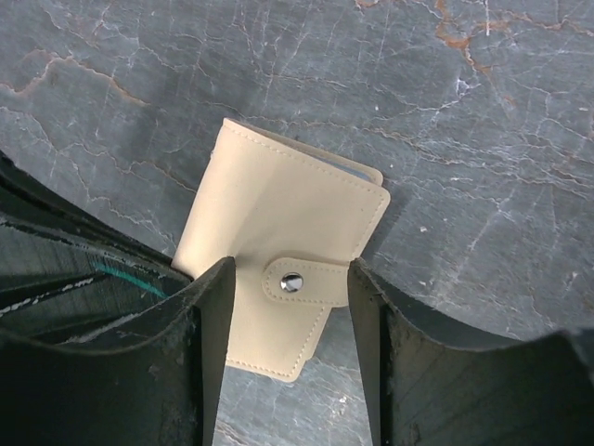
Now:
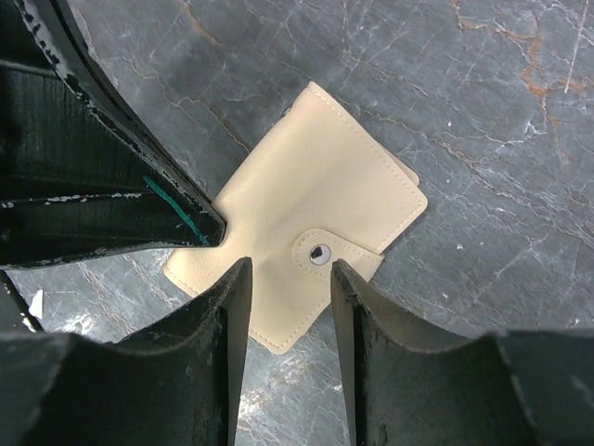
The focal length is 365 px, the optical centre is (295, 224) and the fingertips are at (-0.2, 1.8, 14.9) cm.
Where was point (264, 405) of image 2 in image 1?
[280, 431]
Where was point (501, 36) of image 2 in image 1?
[403, 2]
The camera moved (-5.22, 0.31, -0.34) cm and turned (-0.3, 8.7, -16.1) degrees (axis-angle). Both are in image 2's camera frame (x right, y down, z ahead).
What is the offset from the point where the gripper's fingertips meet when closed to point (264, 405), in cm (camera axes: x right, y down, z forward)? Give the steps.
In image 1: (280, 431)
Lens distortion: small
Corrected for the turn = (280, 431) rotated by (0.3, -8.7, 16.1) degrees = (166, 414)
Parallax in x = 166 - 264 = -98 px
Pixels from centre = 166 - 295 = -129 px
Depth = (focal length * move right - pixels from centre * move ahead) / parallax = (365 * (-5.22) - (-129) * (-0.34)) / (-98) = (-1905.3 - 43.86) / (-98) = -1949.16 / (-98) = 19.9 cm
Right of the camera = (x - centre x) * depth / focal length = (264 - 295) * 19.9 / 365 = -1.7 cm
Down from the camera = (y - centre y) * depth / focal length = (405 - 224) * 19.9 / 365 = 9.9 cm
Offset = (right, down, depth) - fingertips = (-1.7, 9.9, 19.9) - (-0.2, 1.8, 14.9) = (-1.5, 8.1, 5.0) cm
Would the fingertips close on that exact spot? no
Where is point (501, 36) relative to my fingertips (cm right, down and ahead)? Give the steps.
In image 1: (403, 2)
Lens distortion: small
Corrected for the turn = (403, 2) rotated by (0.3, -8.7, 16.1) degrees = (400, 39)
Parallax in x = 400 - 501 = -101 px
Pixels from centre = 400 - 295 = 105 px
Depth = (focal length * move right - pixels from centre * move ahead) / parallax = (365 * (-5.22) - 105 * (-0.34)) / (-101) = (-1905.3 - (-35.7)) / (-101) = -1869.6 / (-101) = 18.5 cm
Right of the camera ≈ 10.6 cm
Down from the camera ≈ -9.6 cm
Offset = (right, down, depth) - fingertips = (10.6, -9.6, 18.5) - (-0.2, 1.8, 14.9) = (10.8, -11.4, 3.6) cm
Would the fingertips close on that exact spot? no
